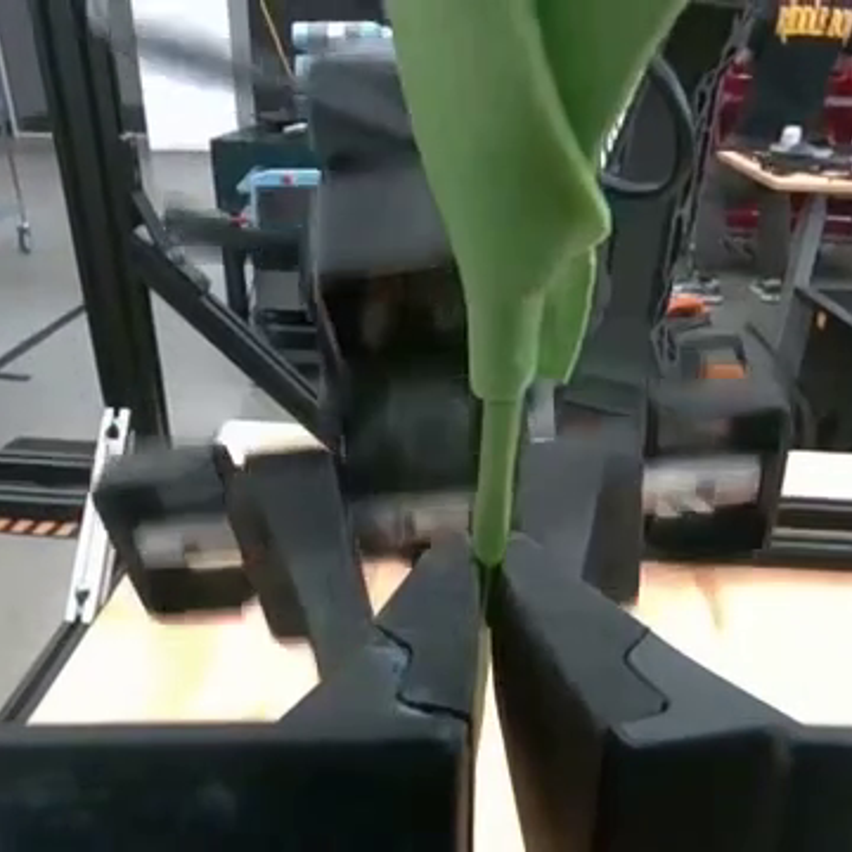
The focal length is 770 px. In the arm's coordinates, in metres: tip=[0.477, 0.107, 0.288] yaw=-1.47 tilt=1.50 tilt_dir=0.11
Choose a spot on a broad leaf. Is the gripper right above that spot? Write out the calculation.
Broad leaf: pixel (519, 143)
Going straight down, the gripper lands at: (490, 560)
Gap right in the image: about 0.002 m
Gap up in the image: about -0.006 m (measured in the arm's xy plane; from this camera angle, the point appears above the landing spot)
Image right, in the arm's axes = (cos(yaw), sin(yaw)) = (cos(-1.47), sin(-1.47)) = (0.101, -0.995)
Image up, in the arm's axes = (-sin(yaw), cos(yaw)) = (0.995, 0.101)
Move = gap right * image right + gap up * image up = 0.002 * (0.101, -0.995) + (-0.006) * (0.995, 0.101) = (-0.006, -0.003) m
New position = tip + move = (0.477, 0.107) + (-0.006, -0.003) = (0.471, 0.104) m
Length of the move = sqrt((-0.006)^2 + (-0.003)^2) = 0.007 m
Lined up (within 0.02 m)? 0.007 < 0.02, so yes
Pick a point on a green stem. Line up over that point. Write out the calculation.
Green stem: pixel (488, 526)
Going straight down, the gripper lands at: (490, 560)
Gap right in the image: about -0.001 m
Gap up in the image: about -0.007 m (measured in the arm's xy plane; from this camera angle, the point appears above the landing spot)
Image right, in the arm's axes = (cos(yaw), sin(yaw)) = (cos(-1.47), sin(-1.47)) = (0.101, -0.995)
Image up, in the arm's axes = (-sin(yaw), cos(yaw)) = (0.995, 0.101)
Move = gap right * image right + gap up * image up = -0.001 * (0.101, -0.995) + (-0.007) * (0.995, 0.101) = (-0.007, 0.000) m
New position = tip + move = (0.477, 0.107) + (-0.007, 0.000) = (0.470, 0.107) m
Length of the move = sqrt((-0.007)^2 + 0.000^2) = 0.007 m
Lined up already (within 0.02 m)? 0.007 < 0.02, so yes
